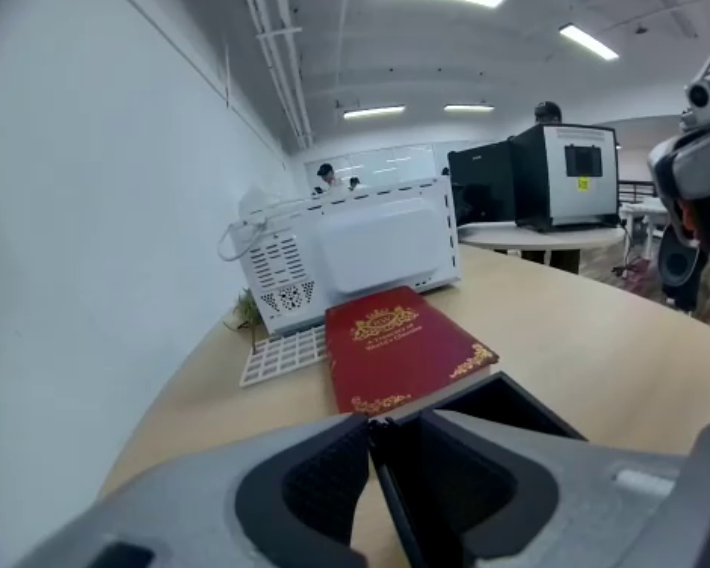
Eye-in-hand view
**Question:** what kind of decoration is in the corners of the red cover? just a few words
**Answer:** gold ornate floral scrollwork

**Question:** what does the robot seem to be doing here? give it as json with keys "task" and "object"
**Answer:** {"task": "handling a book at a black tray or box on the table", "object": "red book"}

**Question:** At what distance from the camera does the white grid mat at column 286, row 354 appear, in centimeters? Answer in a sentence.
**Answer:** Relative to the camera, the white grid mat at column 286, row 354 sits at a depth of 43.0 centimetres.

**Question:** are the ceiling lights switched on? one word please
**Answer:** yes

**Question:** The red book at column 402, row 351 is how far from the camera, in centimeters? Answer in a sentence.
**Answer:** In this image, the depth of the red book at column 402, row 351 is roughly 27.3 centimetres.

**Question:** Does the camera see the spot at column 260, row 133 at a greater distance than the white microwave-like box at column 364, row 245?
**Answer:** yes

